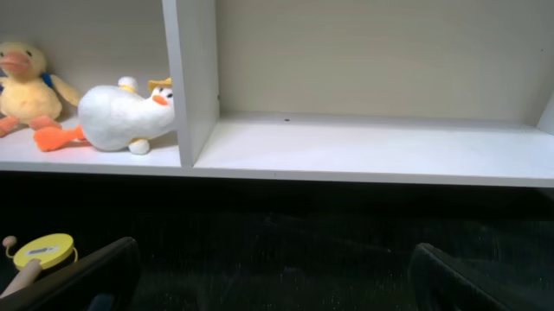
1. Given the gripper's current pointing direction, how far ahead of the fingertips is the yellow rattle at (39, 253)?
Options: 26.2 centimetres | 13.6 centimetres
13.6 centimetres
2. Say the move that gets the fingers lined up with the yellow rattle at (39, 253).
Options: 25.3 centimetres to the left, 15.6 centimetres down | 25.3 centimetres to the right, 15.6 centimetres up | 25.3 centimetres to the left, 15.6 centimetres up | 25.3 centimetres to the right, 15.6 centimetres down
25.3 centimetres to the left, 15.6 centimetres down
